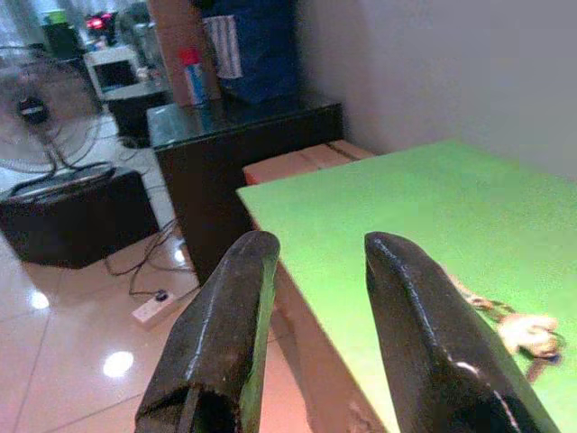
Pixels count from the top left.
**Which has more distance from the camera: the spot at (x=303, y=152) or the spot at (x=206, y=82)?
A. the spot at (x=303, y=152)
B. the spot at (x=206, y=82)**
B. the spot at (x=206, y=82)

**Range to the spot at (x=225, y=168)?
A. 196.6 centimetres
B. 92.0 centimetres**
B. 92.0 centimetres

**Looking at this photo, what's the depth of the spot at (x=19, y=87)?
A. 60.1 centimetres
B. 17.0 centimetres
C. 113.0 centimetres
D. 32.0 centimetres**
C. 113.0 centimetres

**What is the depth value of the spot at (x=554, y=99)?
A. 32.2 centimetres
B. 50.5 centimetres**
B. 50.5 centimetres

**Is the spot at (x=278, y=131) nearer to the point the photo was taken from than the spot at (x=401, y=257)?
A. No
B. Yes**
A. No

**How far does the spot at (x=554, y=99) sit from the spot at (x=206, y=82)?
A. 93.3 centimetres
B. 424.4 centimetres
C. 199.0 centimetres**
A. 93.3 centimetres

